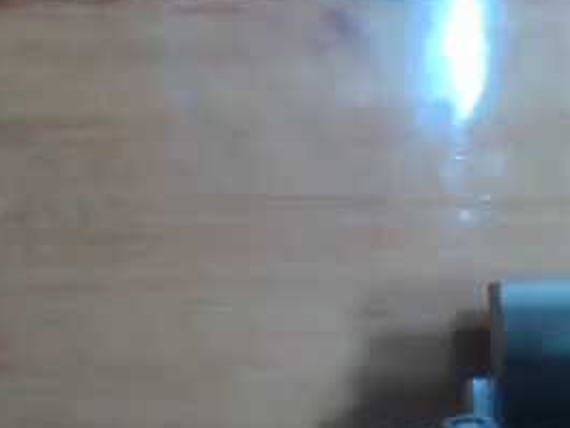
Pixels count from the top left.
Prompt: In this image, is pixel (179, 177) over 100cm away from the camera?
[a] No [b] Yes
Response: a

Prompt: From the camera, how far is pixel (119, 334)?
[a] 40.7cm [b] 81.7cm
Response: a

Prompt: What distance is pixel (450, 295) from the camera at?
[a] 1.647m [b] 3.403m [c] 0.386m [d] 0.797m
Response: c

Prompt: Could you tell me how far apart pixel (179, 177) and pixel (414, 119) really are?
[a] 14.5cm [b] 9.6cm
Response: b

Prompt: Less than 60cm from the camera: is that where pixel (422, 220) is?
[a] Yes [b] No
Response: a

